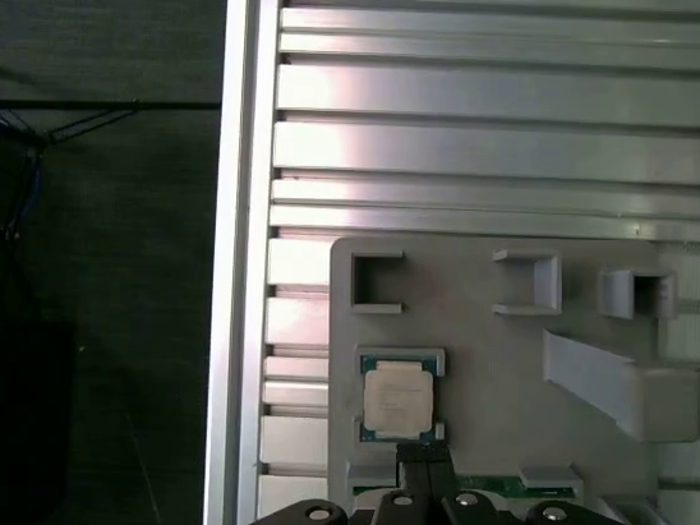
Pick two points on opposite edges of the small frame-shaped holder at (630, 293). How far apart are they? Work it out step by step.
Actual span ≈ 4.7 cm
Edge pixels: (598, 293), (676, 293)
Apparent span = 676 - 598 = 78 px
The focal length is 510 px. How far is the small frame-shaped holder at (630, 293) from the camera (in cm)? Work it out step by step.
Depth = focal length × actual span / apparent span = 510 × 4.7 / 78 = 30.7 cm
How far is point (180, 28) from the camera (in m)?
1.215
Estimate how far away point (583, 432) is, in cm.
33.2
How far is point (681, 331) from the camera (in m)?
0.340
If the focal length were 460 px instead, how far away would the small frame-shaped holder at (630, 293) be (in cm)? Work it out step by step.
Depth = focal length × actual span / apparent span = 460 × 4.7 / 78 = 27.7 cm
